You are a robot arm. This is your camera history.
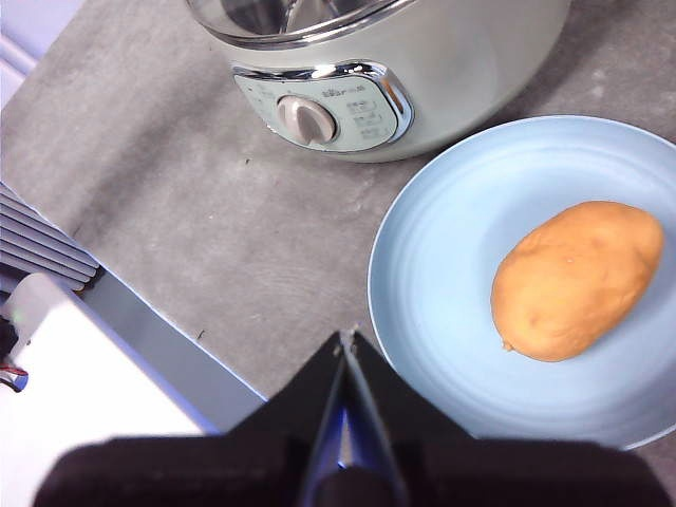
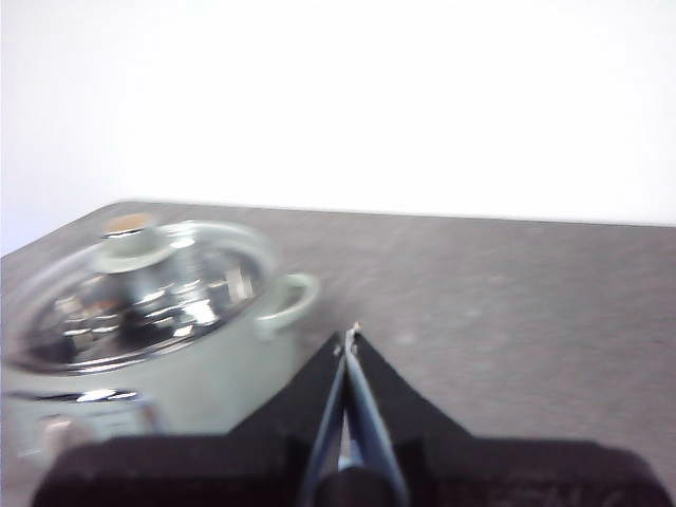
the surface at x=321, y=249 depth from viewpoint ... 0.738 metres
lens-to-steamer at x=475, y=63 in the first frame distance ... 0.277 metres
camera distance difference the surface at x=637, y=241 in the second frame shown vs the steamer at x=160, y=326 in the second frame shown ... 0.234 metres
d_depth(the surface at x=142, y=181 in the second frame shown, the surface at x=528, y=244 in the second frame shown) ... 0.310 metres
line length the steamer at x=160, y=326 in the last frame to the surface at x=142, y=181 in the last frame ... 0.665 metres
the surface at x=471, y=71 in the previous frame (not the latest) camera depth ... 0.279 metres
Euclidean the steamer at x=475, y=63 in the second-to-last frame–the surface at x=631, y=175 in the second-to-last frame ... 0.113 metres
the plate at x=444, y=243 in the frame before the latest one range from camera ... 0.318 metres
